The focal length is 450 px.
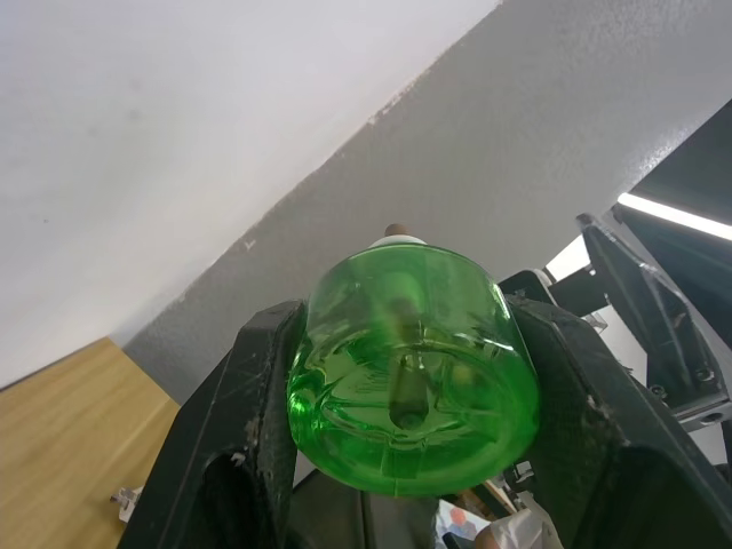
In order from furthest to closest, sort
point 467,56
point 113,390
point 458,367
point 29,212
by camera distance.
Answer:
1. point 467,56
2. point 113,390
3. point 29,212
4. point 458,367

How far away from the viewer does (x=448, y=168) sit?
25.90 inches

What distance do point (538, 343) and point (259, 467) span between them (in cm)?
5.0

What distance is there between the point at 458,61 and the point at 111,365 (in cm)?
56.8

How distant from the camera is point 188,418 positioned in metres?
0.064

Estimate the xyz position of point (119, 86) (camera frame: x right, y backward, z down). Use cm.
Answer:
(-8.4, -15.4, -6.4)

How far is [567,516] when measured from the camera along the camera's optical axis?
6.8cm

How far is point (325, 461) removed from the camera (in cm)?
8.3

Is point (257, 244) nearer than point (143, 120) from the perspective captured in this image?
No

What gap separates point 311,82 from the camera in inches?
12.18

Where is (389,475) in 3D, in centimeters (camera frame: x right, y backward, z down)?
(0.4, -8.3, 3.7)

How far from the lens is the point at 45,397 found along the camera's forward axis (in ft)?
1.230

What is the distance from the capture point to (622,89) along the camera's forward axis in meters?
0.694

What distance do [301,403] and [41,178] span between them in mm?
149

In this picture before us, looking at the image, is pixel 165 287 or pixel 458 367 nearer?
pixel 458 367

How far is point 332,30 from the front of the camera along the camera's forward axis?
0.259 m

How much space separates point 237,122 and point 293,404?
22.4cm

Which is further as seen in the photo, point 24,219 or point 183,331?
point 183,331

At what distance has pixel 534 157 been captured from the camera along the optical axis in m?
0.697

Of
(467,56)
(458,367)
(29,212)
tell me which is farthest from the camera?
(467,56)

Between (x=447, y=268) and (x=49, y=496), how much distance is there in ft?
1.206

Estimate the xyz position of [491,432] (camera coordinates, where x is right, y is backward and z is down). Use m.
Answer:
(0.022, -0.078, 0.028)

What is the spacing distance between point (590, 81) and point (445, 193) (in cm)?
27.7
